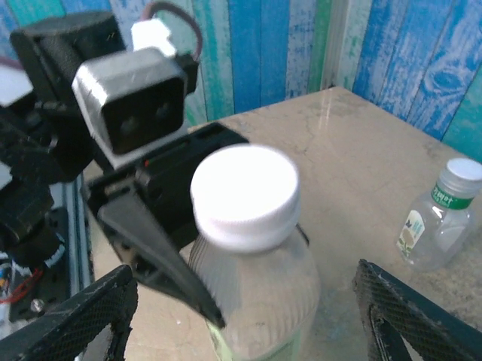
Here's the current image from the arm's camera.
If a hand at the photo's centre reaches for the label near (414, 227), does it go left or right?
Right.
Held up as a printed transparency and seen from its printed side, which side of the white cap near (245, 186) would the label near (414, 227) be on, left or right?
Right.
